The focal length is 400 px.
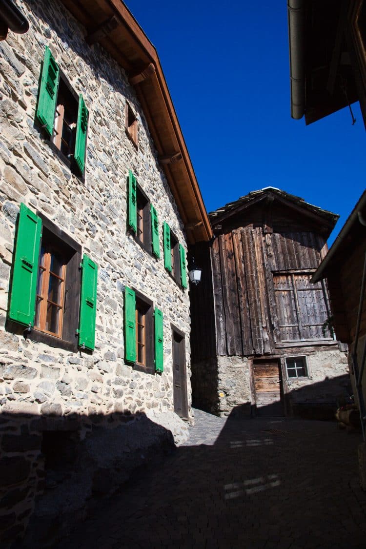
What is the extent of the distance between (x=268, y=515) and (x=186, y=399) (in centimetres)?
566

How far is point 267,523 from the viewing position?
3.62m

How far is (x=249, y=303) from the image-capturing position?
13.1 metres

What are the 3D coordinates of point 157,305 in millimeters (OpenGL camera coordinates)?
(-532, -650, -8484)

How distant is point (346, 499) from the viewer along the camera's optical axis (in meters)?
3.84

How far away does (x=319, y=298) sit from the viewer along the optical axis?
13.1m

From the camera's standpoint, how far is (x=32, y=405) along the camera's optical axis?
407 cm

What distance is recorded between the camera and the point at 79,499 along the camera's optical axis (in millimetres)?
4176

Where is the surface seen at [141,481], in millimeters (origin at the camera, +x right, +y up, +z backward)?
(-541, -2687, -5195)

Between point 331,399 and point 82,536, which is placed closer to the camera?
point 82,536

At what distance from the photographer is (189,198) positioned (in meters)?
11.4

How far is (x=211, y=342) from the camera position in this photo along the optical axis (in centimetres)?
1299

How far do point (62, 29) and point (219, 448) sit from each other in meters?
7.33

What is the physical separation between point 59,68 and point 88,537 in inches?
233

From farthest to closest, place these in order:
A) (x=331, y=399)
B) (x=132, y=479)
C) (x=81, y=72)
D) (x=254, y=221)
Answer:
1. (x=254, y=221)
2. (x=331, y=399)
3. (x=81, y=72)
4. (x=132, y=479)

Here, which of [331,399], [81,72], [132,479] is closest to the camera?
[132,479]

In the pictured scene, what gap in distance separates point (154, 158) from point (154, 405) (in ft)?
19.4

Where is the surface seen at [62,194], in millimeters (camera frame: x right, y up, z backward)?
(-1588, 1046, -5273)

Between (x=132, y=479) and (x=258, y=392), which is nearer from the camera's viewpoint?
(x=132, y=479)

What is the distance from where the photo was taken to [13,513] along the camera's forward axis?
3.53 metres

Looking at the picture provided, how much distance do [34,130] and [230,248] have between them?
957 cm

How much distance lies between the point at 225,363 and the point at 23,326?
30.6ft
